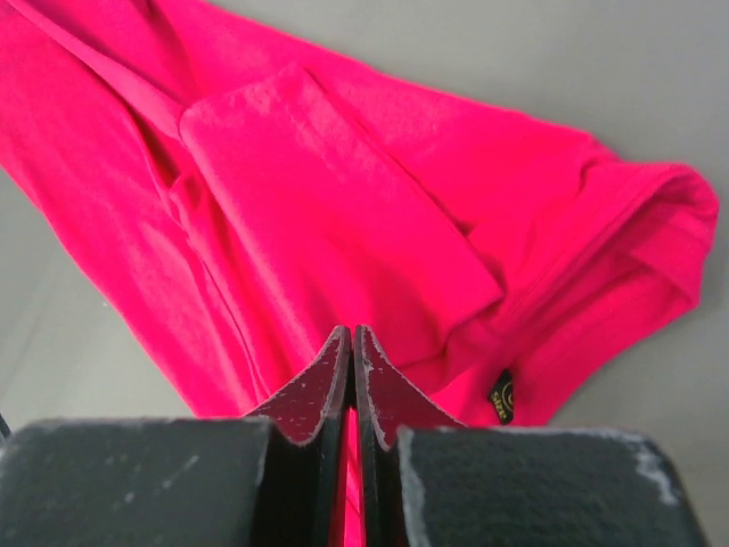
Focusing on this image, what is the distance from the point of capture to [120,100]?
0.319 metres

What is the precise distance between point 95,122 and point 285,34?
17.5 cm

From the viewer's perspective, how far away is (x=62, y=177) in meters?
0.343

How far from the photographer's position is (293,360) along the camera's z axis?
0.763ft

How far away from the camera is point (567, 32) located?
194 mm

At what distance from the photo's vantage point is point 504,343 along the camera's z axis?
0.607 ft

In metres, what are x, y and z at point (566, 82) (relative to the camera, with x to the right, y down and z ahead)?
(0.088, -0.085, 0.192)

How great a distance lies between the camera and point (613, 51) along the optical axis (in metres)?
0.185

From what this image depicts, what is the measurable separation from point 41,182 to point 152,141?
12.8 cm

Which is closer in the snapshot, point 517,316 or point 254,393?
point 517,316

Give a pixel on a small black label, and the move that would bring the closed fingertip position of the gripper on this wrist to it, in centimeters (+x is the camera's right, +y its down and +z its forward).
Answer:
[501,394], offset (6.0, 2.8, 3.3)

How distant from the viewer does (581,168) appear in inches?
6.72

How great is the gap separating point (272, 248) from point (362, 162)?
60 millimetres

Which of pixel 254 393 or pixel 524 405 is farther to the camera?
pixel 254 393

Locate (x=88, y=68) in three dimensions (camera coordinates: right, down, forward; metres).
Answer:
(-0.214, -0.161, 0.341)

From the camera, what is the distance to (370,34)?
0.780 feet

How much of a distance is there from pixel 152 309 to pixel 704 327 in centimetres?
28.8

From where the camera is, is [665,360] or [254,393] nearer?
[665,360]
